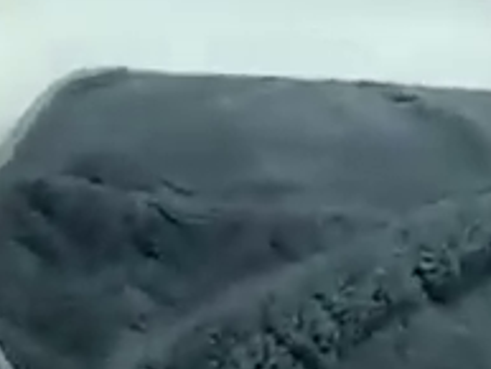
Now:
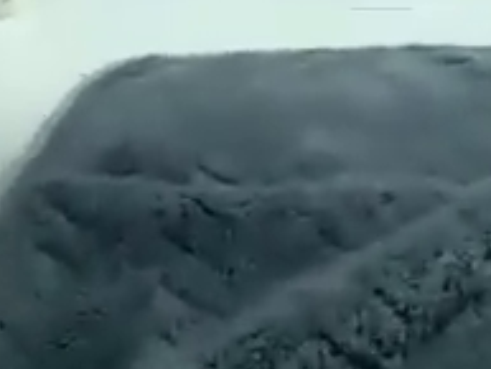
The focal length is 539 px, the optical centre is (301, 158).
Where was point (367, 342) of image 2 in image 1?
[306, 338]
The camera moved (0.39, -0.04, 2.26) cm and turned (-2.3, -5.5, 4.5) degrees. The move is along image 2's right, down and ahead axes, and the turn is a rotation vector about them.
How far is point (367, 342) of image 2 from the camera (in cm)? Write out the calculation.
In image 1: (306, 338)
Lens distortion: too large to triangulate
Estimated depth ~ 11.9 cm
